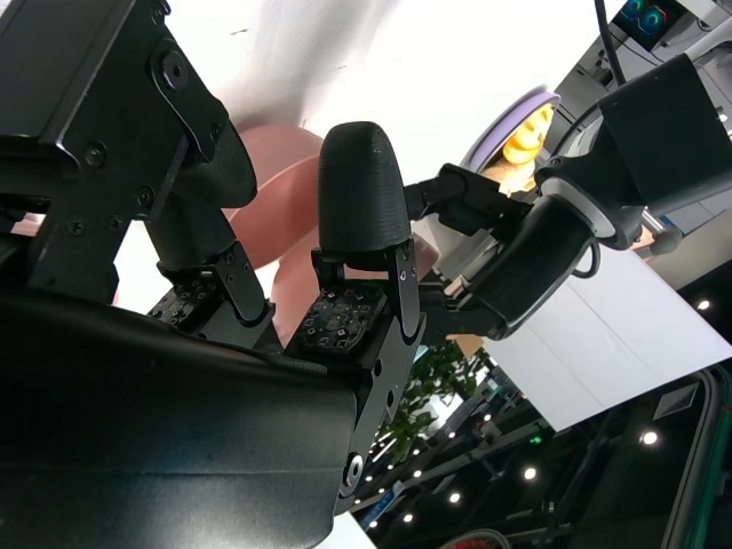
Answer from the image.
**Nearer to camera: pixel <418, 412>, or pixel <378, 109>?**
pixel <378, 109>

**Does pixel <577, 318> or pixel <374, 495> sit farther from the camera?**
pixel <374, 495>

**From the camera, how far is pixel <462, 368>, in feet? Number only.**
12.4

**Can you tell how far pixel <439, 394> is from the camera, in feet? Number only.**
12.2

**So how far away from us is pixel <495, 403> in this picture, in feet? Number only.**
13.6

**What's the length of the vector from pixel <378, 109> to pixel <462, 368>, in feet? Number only.**
11.7

